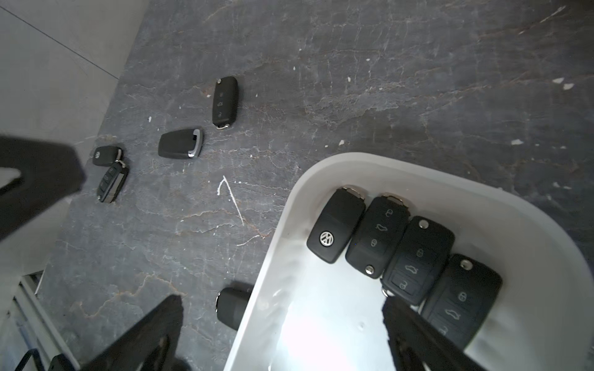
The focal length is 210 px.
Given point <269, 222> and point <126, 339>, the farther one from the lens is point <269, 222>.
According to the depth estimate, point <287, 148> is 25 centimetres from the camera.
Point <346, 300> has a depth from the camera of 19 centimetres.
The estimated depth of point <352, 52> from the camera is 23 centimetres.
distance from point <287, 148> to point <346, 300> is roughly 16 centimetres
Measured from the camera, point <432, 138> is 19 centimetres away.
